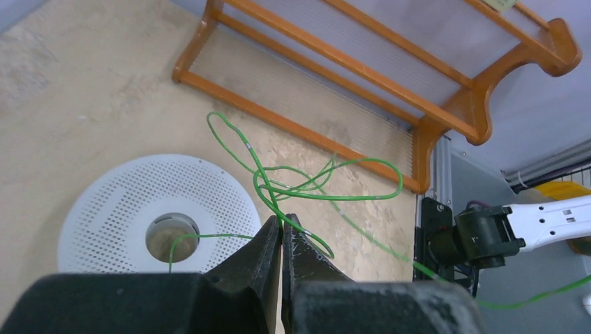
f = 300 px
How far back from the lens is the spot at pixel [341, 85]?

63.3 centimeters.

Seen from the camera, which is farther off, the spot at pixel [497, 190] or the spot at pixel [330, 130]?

The spot at pixel [497, 190].

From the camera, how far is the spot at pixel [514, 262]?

62.1 centimeters.

